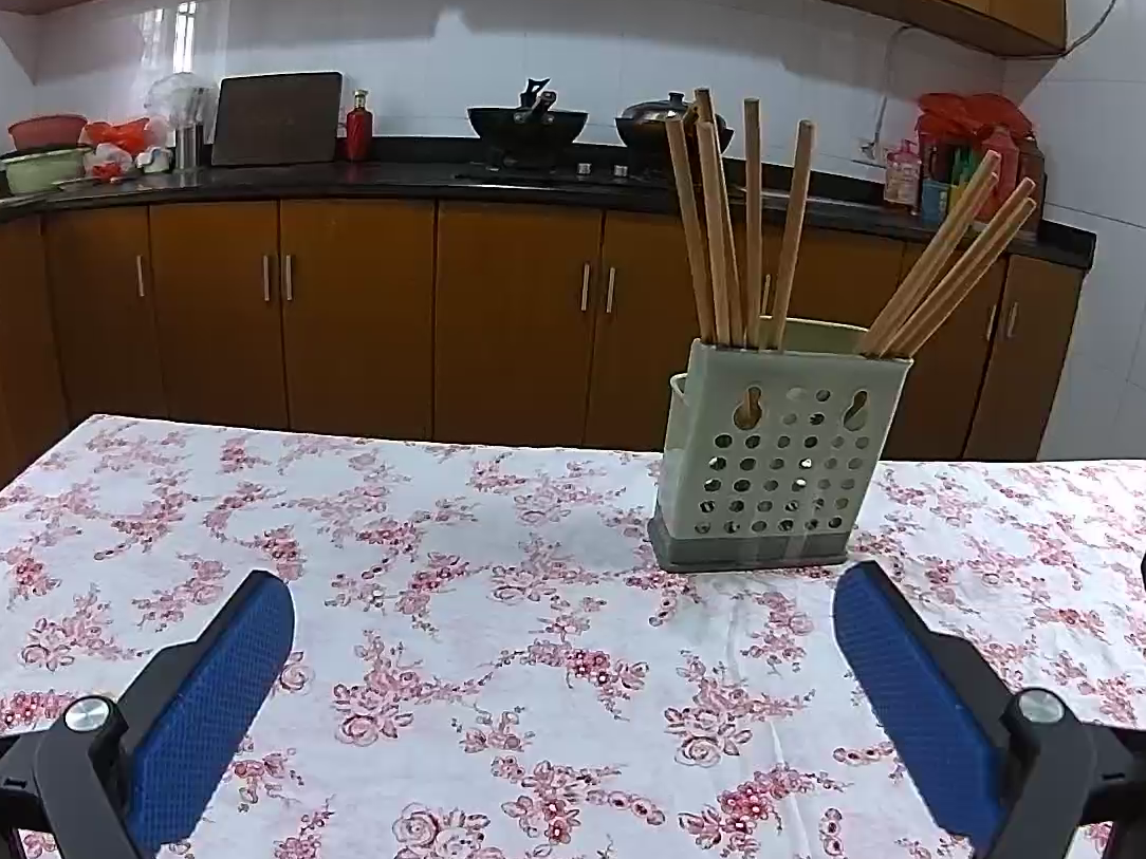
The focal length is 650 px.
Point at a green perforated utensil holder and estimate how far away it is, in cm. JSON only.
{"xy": [775, 440], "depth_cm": 35.2}
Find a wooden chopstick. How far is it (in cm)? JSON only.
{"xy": [934, 259], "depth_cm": 29.5}
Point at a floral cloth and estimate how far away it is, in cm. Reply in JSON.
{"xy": [546, 792], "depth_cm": 22.7}
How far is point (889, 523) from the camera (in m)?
0.44
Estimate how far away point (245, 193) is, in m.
1.37
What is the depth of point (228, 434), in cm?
48.0
